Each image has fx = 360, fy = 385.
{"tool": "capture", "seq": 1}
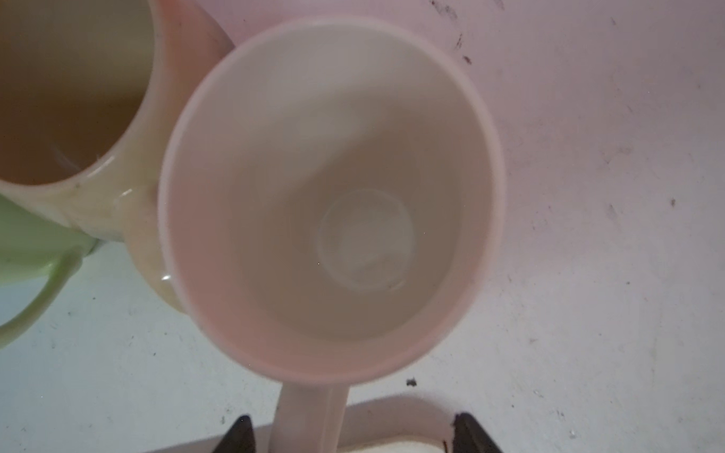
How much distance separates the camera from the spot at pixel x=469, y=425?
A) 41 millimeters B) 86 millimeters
B

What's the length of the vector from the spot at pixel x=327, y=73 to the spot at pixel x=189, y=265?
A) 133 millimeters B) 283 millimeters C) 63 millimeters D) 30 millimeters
C

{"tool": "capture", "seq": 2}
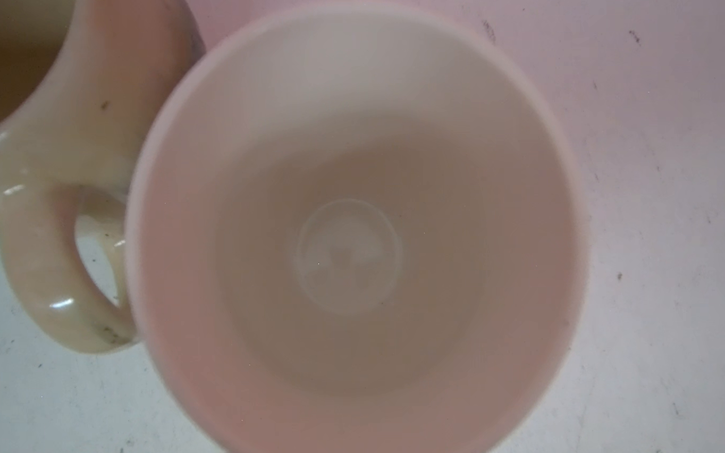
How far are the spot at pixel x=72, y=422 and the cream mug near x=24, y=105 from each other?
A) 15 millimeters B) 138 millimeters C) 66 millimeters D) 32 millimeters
B

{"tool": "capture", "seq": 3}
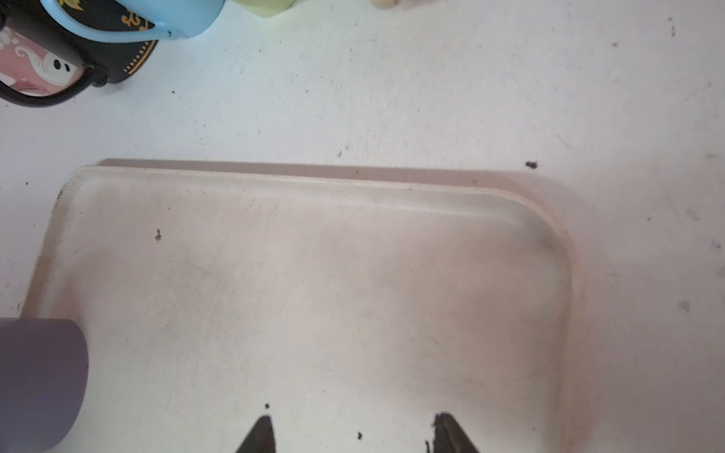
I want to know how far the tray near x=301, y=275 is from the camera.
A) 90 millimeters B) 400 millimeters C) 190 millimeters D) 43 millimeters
C

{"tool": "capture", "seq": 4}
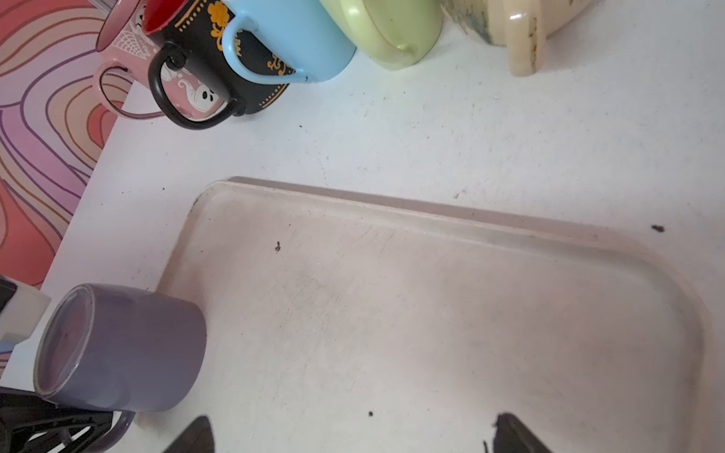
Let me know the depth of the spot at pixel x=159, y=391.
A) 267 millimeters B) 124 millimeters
A

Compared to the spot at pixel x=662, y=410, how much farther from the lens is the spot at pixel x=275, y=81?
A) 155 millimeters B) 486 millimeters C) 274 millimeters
A

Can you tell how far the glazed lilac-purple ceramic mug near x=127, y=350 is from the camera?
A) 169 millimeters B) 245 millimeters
B

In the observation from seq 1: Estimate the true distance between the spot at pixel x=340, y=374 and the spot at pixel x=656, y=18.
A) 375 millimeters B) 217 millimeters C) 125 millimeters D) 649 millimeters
B

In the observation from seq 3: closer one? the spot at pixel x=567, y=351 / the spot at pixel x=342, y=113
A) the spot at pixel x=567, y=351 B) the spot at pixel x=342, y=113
A

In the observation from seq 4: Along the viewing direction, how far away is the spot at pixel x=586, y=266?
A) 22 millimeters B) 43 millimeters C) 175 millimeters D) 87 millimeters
C

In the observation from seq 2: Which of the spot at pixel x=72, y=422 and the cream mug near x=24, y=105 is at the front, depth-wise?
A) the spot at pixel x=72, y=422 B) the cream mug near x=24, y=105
B

